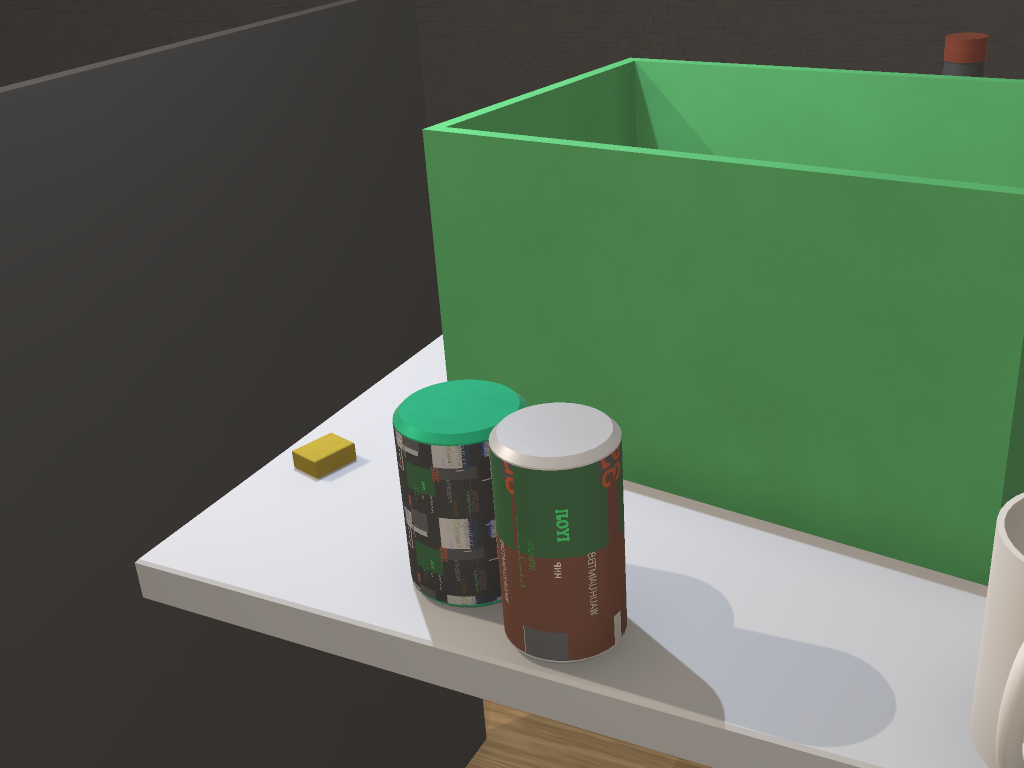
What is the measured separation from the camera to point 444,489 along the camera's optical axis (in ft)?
2.012

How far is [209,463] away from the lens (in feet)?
3.788

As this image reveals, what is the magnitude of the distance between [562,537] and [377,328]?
33.84 inches

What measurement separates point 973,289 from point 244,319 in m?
0.775

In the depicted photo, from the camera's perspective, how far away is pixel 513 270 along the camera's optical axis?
0.753 m

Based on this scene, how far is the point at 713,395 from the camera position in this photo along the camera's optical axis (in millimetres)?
697

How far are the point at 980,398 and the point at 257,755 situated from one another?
3.167ft

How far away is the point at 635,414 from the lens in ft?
2.423

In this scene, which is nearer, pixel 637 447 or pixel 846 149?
pixel 637 447

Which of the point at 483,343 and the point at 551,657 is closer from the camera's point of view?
the point at 551,657

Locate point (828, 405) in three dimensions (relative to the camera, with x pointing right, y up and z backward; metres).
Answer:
(0.178, -0.012, -0.652)

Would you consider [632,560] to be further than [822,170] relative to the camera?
Yes

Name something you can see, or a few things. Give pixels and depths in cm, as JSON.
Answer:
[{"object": "can", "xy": [560, 530], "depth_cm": 56.1}]

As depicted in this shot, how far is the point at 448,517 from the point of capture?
62.0cm

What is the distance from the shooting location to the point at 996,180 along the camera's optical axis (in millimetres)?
794

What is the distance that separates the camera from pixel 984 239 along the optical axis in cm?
56.5

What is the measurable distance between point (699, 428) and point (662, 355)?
0.051m

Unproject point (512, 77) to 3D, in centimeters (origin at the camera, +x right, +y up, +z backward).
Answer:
(0.2, 110.3, -417.8)
